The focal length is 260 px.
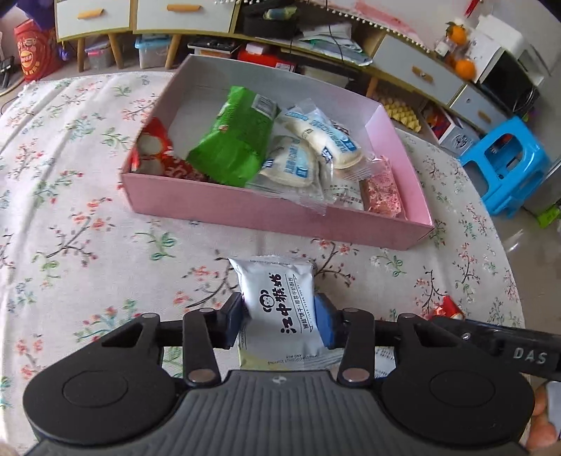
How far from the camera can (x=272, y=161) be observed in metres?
0.176

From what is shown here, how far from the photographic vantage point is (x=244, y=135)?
0.173m

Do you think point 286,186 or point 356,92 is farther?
point 356,92

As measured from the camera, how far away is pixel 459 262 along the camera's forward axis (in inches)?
9.69

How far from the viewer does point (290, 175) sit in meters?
0.168

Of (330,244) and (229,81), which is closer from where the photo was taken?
(330,244)

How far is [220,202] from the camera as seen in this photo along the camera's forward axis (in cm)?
16.2

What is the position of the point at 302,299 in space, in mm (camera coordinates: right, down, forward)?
(13, 33, 140)

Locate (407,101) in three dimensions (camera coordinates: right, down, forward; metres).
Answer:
(0.685, -0.727, 1.128)

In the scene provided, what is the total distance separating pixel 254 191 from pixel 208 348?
10.2 cm

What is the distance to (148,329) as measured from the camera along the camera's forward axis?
3.13 inches

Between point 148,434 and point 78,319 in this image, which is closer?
point 148,434

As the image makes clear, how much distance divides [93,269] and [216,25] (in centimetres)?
89.4

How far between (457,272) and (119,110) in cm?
40.2

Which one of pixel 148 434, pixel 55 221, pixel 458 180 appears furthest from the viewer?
pixel 458 180

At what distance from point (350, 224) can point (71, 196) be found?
22.0 cm

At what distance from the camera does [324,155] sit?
0.646 feet

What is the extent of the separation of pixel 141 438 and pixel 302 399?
0.121 ft

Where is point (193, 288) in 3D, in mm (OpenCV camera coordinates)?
(-54, 31, 157)

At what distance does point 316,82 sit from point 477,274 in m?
0.299

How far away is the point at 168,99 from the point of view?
0.191 m

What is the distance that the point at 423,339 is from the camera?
0.081 m

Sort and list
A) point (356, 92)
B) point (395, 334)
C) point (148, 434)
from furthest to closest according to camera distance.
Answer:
point (356, 92)
point (395, 334)
point (148, 434)
